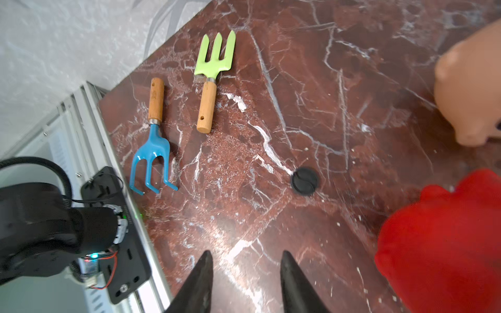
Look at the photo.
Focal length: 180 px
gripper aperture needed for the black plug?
about 3.5 centimeters

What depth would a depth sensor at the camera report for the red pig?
about 12.8 centimeters

